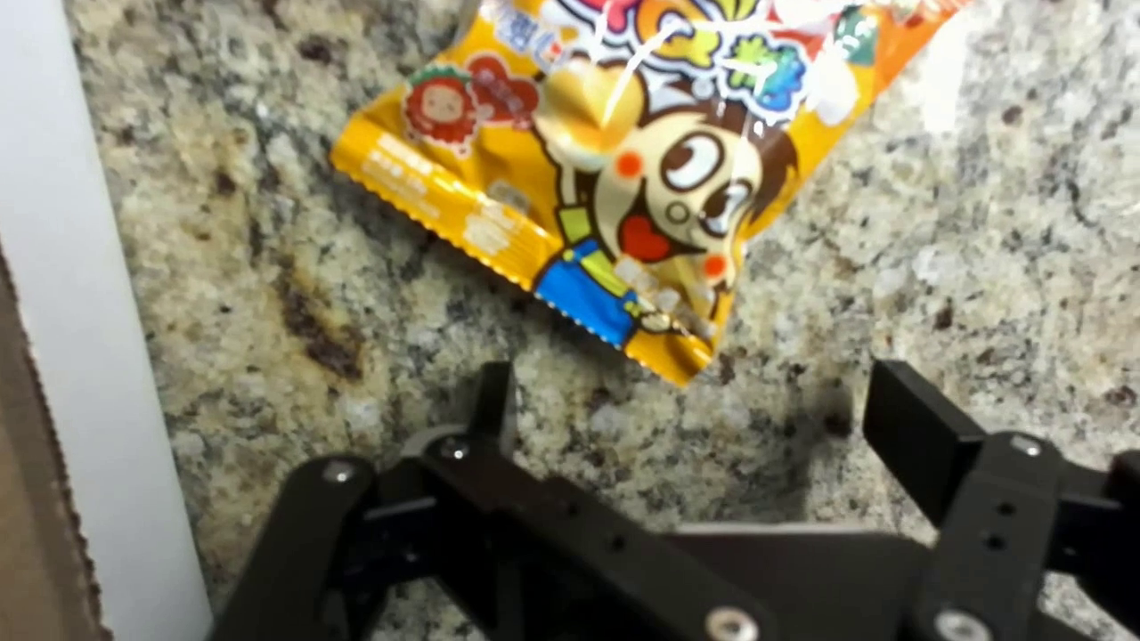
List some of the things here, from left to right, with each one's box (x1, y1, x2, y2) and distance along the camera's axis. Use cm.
white cardboard box: [0, 0, 211, 641]; 12.1 cm
yellow candy packet: [331, 0, 963, 385]; 12.8 cm

